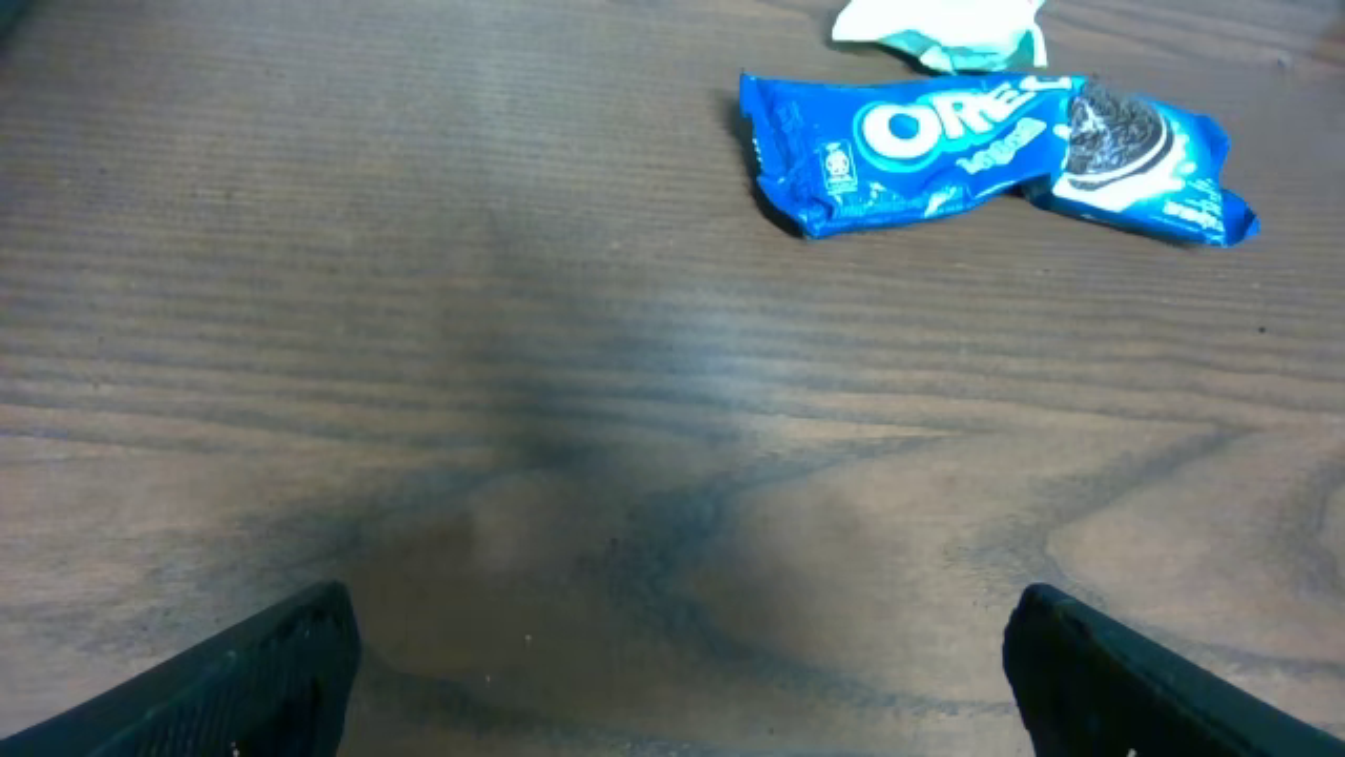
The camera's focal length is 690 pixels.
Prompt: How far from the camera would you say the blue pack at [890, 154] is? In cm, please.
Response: approx. 21.7 cm

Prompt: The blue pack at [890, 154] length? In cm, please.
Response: approx. 10.5 cm

